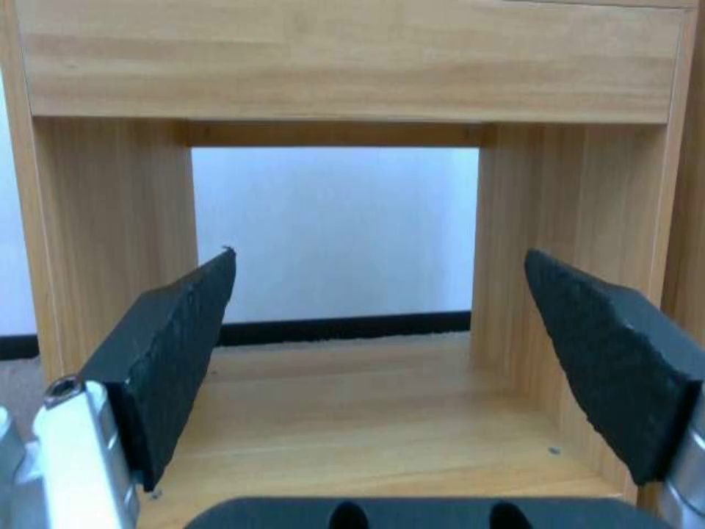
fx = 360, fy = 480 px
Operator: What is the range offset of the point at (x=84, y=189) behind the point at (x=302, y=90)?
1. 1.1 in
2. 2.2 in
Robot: 2. 2.2 in
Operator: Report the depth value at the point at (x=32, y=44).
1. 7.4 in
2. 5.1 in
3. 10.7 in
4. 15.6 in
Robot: 3. 10.7 in
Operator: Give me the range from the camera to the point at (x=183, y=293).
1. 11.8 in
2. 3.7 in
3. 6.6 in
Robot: 2. 3.7 in
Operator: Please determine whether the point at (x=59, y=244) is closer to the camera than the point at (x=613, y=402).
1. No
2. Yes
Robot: 1. No
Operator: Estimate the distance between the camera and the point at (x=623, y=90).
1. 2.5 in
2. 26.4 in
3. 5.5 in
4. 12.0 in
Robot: 4. 12.0 in
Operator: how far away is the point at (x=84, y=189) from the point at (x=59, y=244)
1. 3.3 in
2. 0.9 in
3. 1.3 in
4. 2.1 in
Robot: 4. 2.1 in
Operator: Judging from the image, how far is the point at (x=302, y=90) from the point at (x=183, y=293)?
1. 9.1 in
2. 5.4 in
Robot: 1. 9.1 in
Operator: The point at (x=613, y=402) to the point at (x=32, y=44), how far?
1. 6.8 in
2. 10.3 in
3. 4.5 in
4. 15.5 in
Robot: 4. 15.5 in
